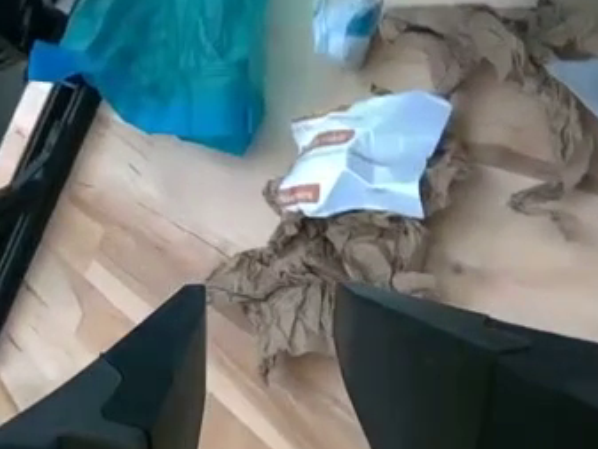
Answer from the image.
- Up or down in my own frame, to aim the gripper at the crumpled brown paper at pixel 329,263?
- down
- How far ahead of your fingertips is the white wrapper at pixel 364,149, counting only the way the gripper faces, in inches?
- 6.8 inches
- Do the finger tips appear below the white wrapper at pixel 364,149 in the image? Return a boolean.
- true
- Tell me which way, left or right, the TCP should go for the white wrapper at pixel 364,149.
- right
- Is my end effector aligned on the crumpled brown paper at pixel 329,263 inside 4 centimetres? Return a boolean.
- false
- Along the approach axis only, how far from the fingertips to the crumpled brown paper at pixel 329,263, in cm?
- 17.1 centimetres
